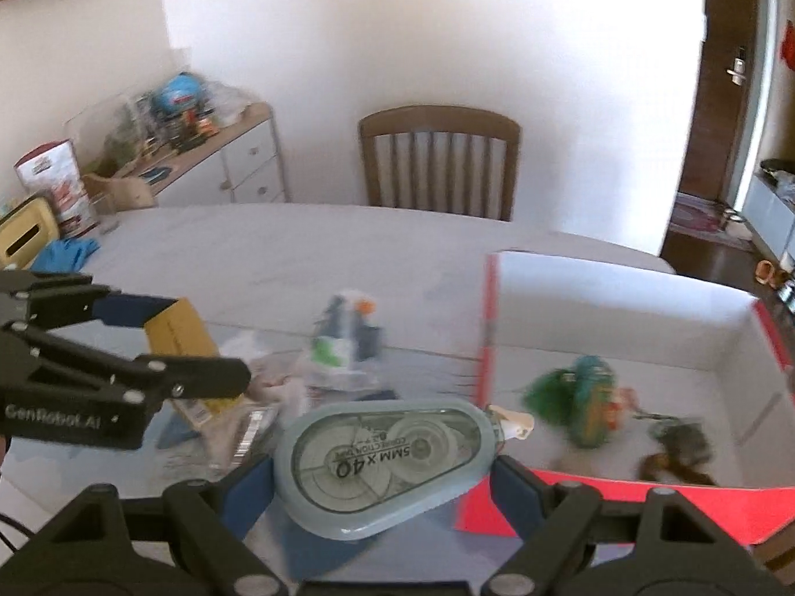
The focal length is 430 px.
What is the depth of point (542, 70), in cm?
93.1
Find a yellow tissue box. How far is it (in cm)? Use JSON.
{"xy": [24, 236], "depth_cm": 63.1}
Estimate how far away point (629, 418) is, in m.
0.327
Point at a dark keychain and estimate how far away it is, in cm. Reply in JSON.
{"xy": [676, 447], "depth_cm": 31.0}
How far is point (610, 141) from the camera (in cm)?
101.8
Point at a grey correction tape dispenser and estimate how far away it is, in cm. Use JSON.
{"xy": [387, 468], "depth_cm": 13.6}
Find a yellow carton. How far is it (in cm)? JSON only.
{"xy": [181, 329], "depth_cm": 19.9}
